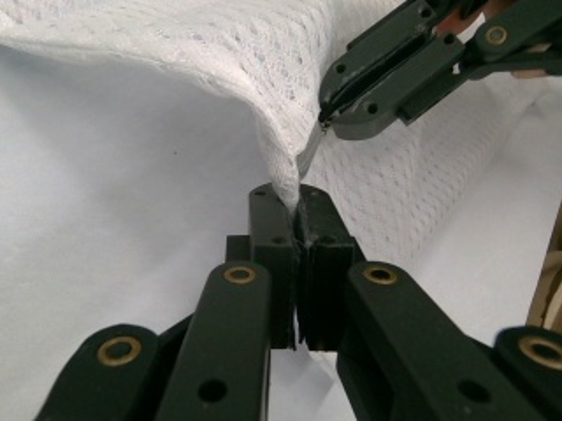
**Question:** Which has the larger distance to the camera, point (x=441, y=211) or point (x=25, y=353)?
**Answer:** point (x=441, y=211)

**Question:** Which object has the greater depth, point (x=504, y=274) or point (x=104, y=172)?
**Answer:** point (x=504, y=274)

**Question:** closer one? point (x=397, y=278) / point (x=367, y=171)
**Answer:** point (x=397, y=278)

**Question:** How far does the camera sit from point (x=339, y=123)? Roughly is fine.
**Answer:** ~113 millimetres

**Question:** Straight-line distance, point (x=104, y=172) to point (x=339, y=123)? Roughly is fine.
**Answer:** ~79 millimetres

